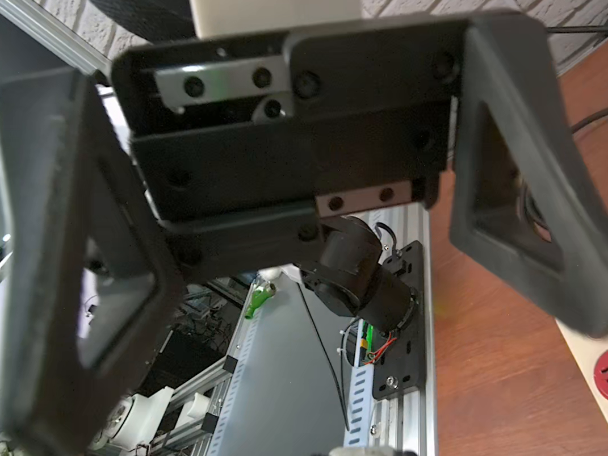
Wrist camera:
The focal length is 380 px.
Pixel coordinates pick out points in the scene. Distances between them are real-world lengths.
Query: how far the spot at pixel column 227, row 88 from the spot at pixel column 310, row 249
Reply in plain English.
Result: Approximately 52 millimeters.
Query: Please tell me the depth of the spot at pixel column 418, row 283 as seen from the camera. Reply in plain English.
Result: About 450 millimeters from the camera.
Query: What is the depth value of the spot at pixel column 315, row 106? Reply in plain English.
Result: 114 millimeters.
